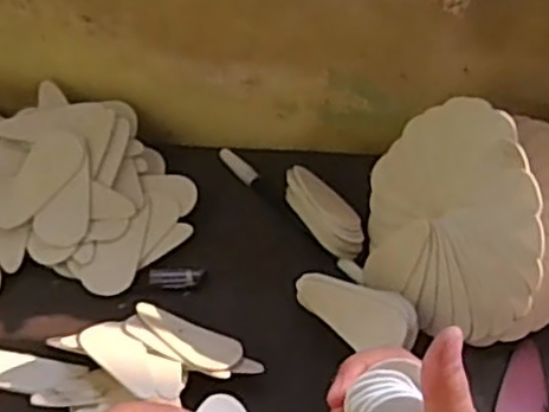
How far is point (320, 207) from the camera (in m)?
0.480
